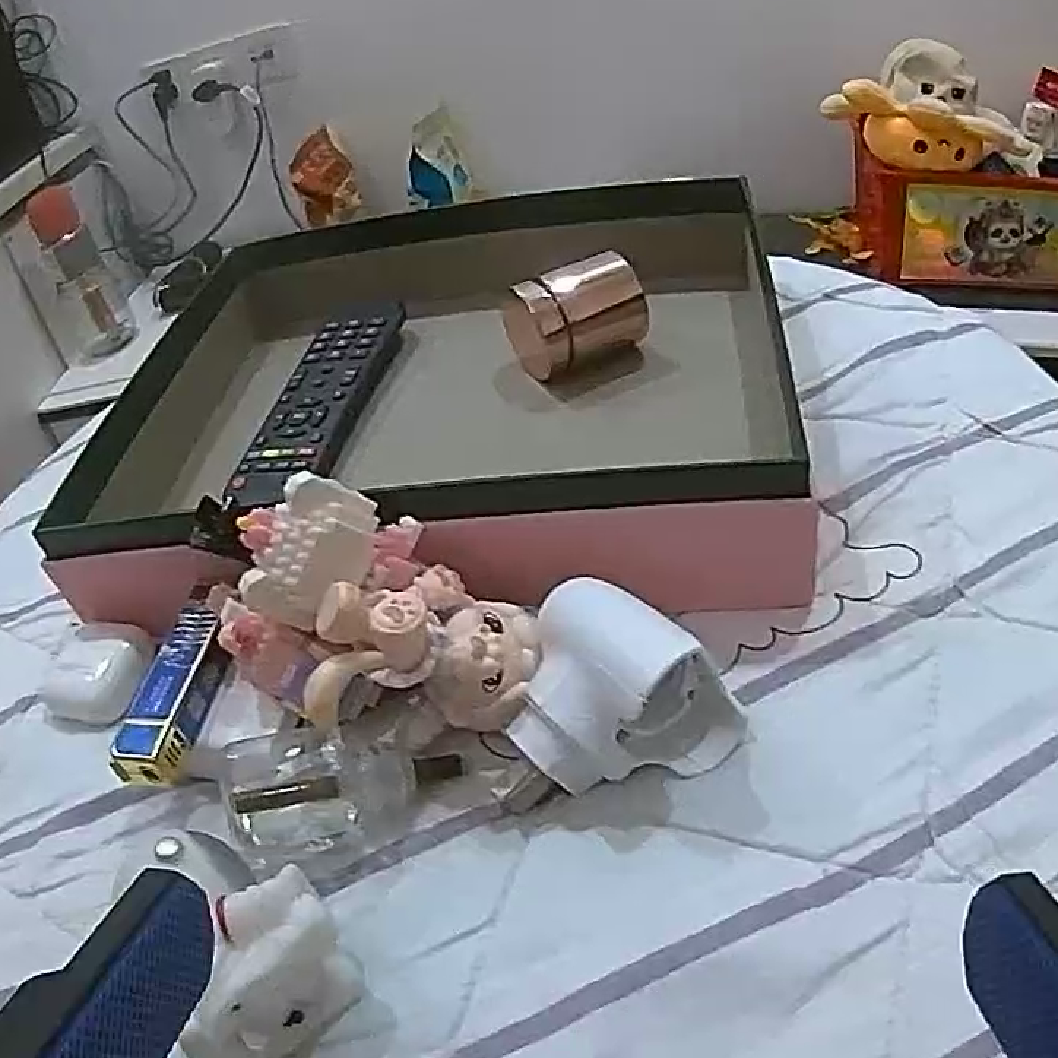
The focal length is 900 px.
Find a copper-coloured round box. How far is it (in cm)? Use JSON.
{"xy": [579, 313], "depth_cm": 37.2}
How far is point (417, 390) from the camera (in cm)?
40.8
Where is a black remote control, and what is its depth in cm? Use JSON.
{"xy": [335, 379], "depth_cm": 39.8}
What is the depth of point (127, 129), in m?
1.116
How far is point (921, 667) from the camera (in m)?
0.270
